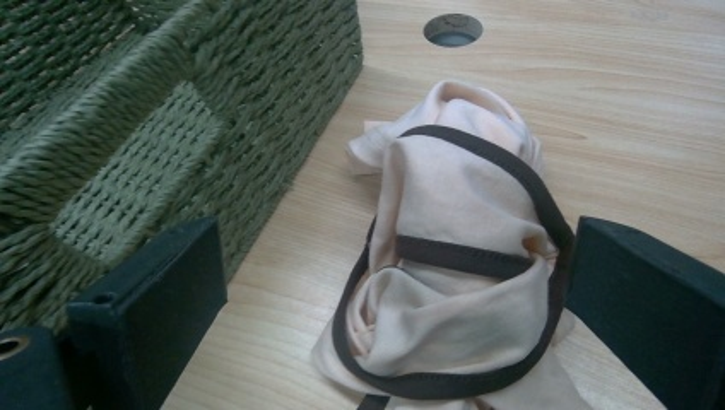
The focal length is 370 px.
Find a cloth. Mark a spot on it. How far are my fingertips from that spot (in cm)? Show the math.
Where the fingertips would meet: at (391, 226), depth ≈ 11.2 cm
Cloth: at (438, 320), depth ≈ 12.2 cm
Forward = object depth - fingertip depth = 12.2 - 11.2 = 1.0 cm
Right of the fingertips ≈ 1.6 cm
Down from the fingertips ≈ 3.2 cm
Distance = √(forward² + right² + down²) = √(1.0² + 1.6² + 3.2²) = 3.7 cm
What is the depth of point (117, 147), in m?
0.132
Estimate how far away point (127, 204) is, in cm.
24.8
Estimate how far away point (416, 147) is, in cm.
14.4
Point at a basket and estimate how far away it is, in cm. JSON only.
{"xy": [134, 123], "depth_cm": 13.5}
